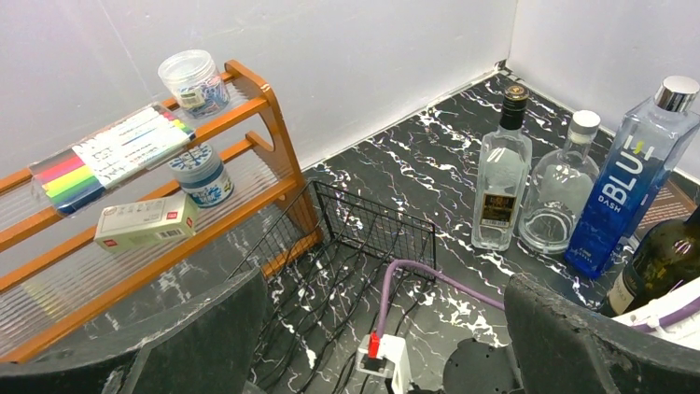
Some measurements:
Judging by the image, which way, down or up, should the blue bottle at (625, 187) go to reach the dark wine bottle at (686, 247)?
down

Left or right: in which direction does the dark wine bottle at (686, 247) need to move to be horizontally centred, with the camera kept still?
left

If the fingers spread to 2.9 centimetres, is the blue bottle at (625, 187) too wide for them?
Yes.

